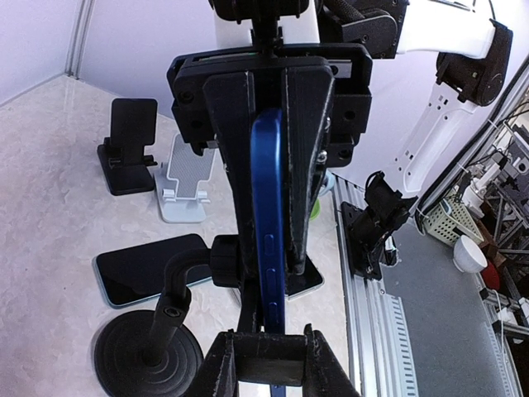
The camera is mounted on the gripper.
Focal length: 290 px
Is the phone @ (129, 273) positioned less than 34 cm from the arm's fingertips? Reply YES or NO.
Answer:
YES
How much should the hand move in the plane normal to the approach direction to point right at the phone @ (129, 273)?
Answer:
left 15.6 cm; down 12.3 cm
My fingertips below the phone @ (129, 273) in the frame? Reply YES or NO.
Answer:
YES
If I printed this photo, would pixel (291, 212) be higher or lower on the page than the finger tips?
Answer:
higher
